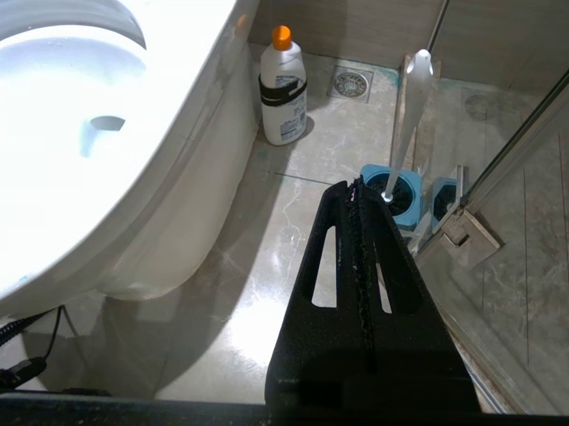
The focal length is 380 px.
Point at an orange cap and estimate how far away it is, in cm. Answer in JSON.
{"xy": [281, 33], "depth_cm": 60.5}
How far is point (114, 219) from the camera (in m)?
0.331
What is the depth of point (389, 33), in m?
0.835
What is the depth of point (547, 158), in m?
0.293
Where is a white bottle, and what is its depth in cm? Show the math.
Position in the image: (284, 74)
Endpoints: (260, 85), (306, 85)
Size in pixels = 306 − 260 = 46 px
Physical size ≈ 8.1 cm
Depth = focal length × physical size ÷ size in pixels = 380 × 8.1 ÷ 46 = 66.9 cm
